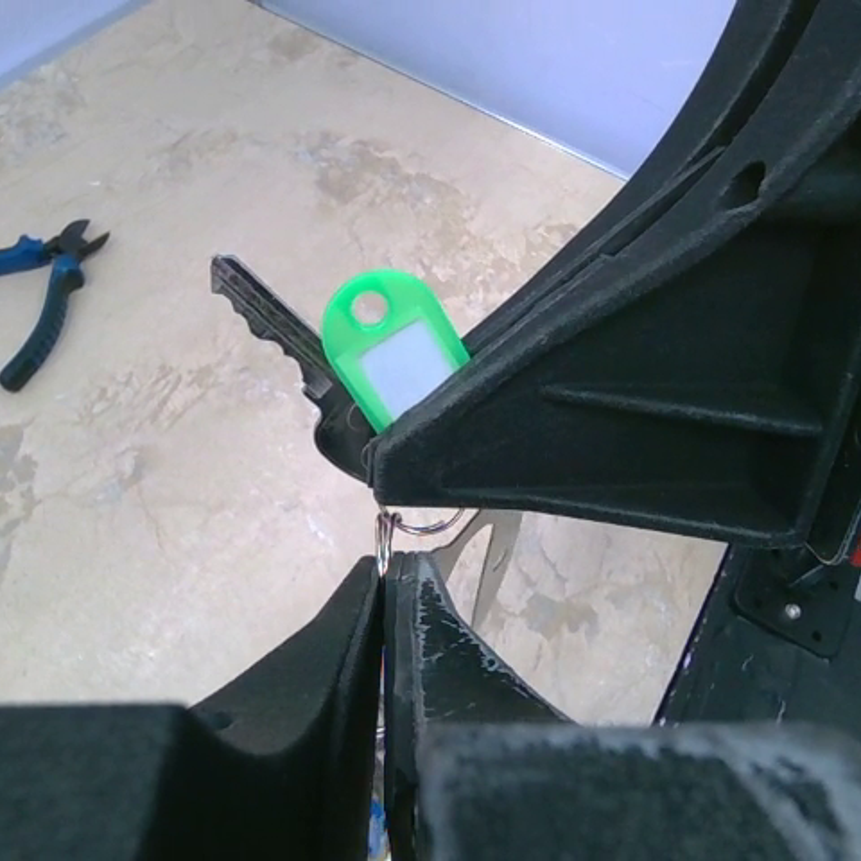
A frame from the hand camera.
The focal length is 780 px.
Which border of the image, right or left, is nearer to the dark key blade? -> left
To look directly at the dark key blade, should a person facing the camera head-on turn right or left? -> right
